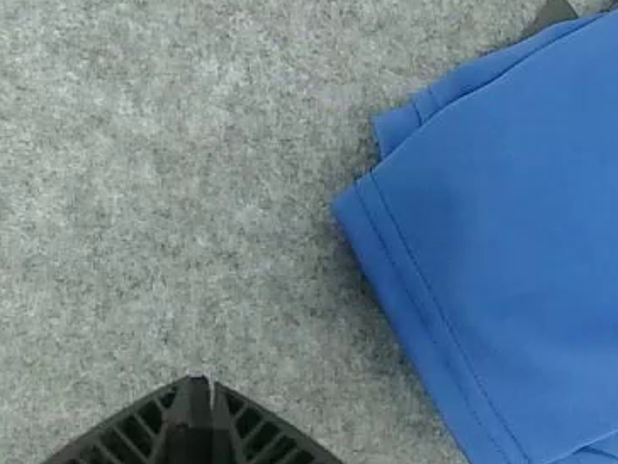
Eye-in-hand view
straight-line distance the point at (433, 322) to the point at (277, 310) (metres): 0.056
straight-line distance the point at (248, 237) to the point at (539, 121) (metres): 0.109
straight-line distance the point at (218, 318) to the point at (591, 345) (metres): 0.131
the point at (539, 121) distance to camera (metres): 0.275
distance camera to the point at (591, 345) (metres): 0.273
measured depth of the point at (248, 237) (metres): 0.280
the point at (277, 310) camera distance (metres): 0.280
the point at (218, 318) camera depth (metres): 0.273
